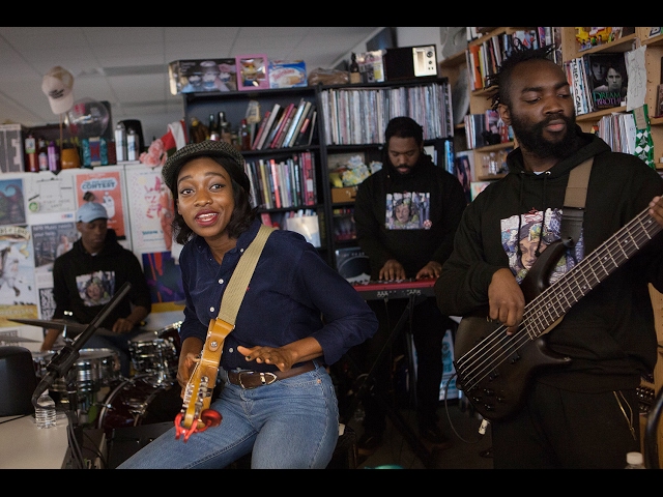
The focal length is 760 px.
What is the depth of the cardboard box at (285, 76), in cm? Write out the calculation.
Edges: (268, 74), (307, 74)
Physical size ≈ 28.6 cm
Apparent size = 307 − 268 = 39 px
Depth = focal length × physical size / apparent size = 760 × 28.6 / 39 = 557.3 cm
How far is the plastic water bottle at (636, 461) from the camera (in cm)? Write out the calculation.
Edges: (625, 460), (644, 460)
Physical size ≈ 3.9 cm
Apparent size = 644 − 625 = 19 px
Depth = focal length × physical size / apparent size = 760 × 3.9 / 19 = 156.0 cm
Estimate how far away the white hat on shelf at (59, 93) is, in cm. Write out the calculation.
Edges: (58, 66), (58, 115)
Physical size ≈ 38.3 cm
Apparent size = 115 − 66 = 49 px
Depth = focal length × physical size / apparent size = 760 × 38.3 / 49 = 594.0 cm
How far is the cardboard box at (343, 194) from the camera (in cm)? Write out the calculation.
Edges: (331, 196), (356, 194)
Physical size ≈ 18.3 cm
Apparent size = √((356 − 331)² + (196 − 194)²) = 25 px
Depth = focal length × physical size / apparent size = 760 × 18.3 / 25 = 556.3 cm
